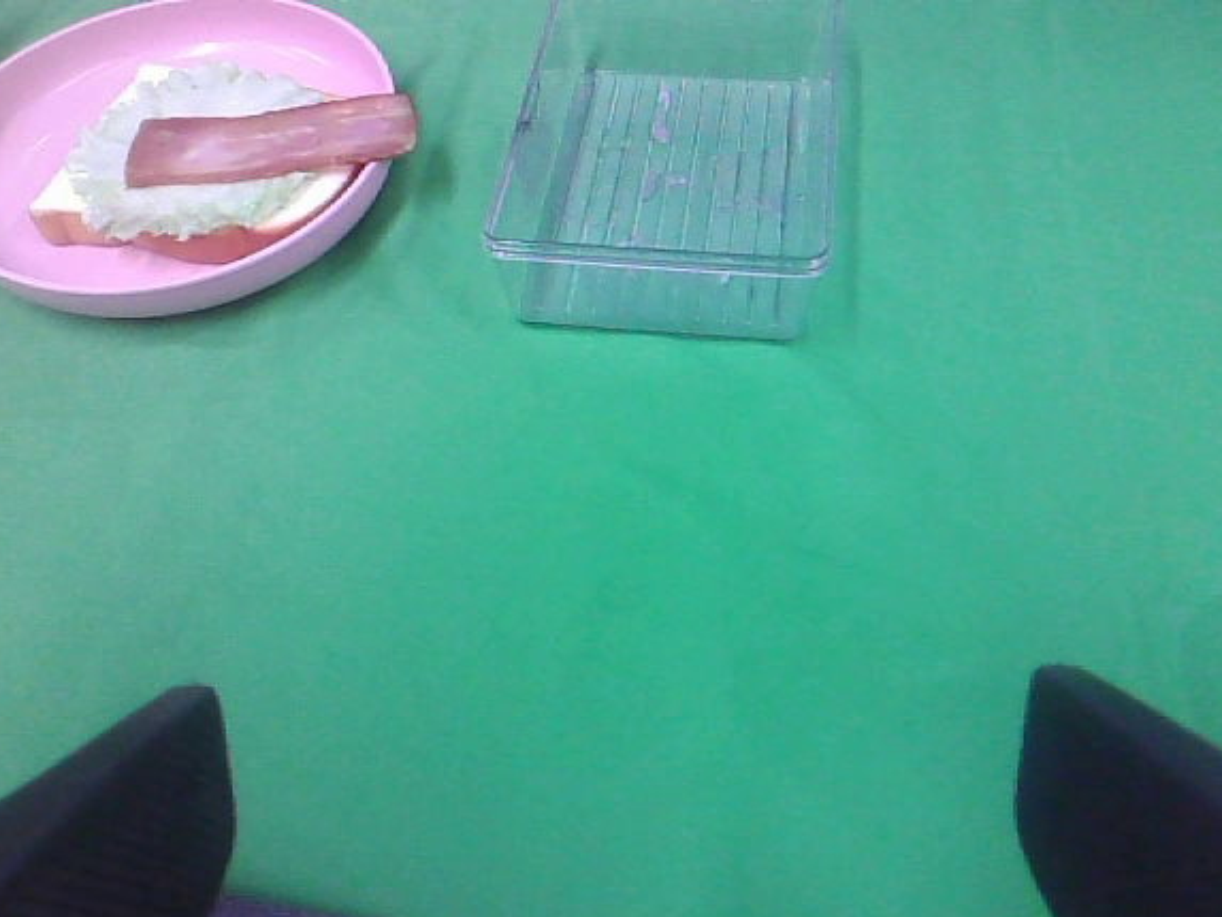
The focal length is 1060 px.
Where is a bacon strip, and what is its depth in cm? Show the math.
Pixel: (175, 150)
Edge pixels: (128, 157), (416, 126)
Size in pixels = sqrt((416 - 128)**2 + (157 - 126)**2) = 290 px
True size ~ 11.7 cm
Distance = focal length * true size / size in pixels = 1060 * 11.7 / 290 = 42.8 cm
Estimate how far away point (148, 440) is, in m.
0.405
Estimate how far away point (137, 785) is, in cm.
9.7
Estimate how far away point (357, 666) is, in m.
0.349
